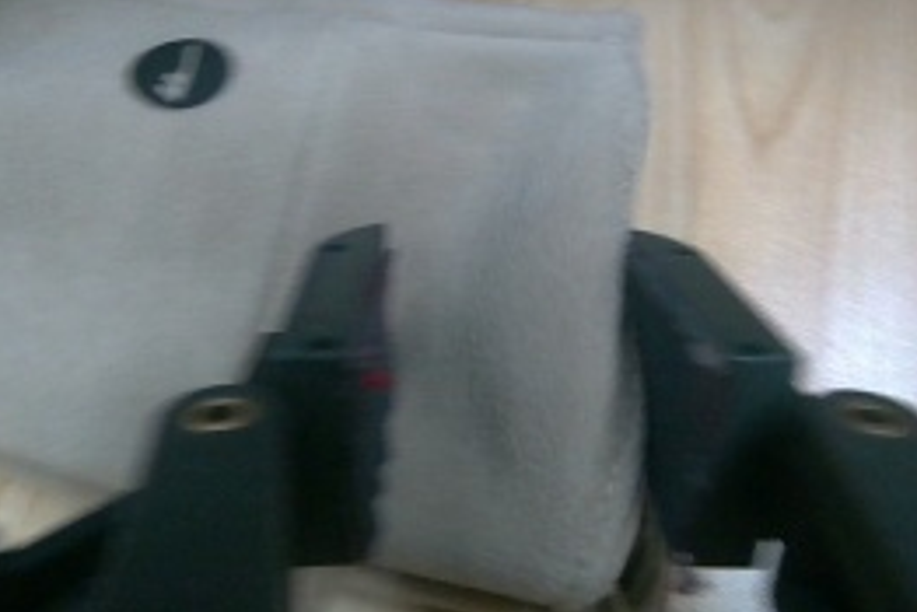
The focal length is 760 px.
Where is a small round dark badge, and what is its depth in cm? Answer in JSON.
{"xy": [180, 68], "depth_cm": 13.0}
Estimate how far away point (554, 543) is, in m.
0.083
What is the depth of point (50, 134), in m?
0.121
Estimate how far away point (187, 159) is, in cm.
11.9
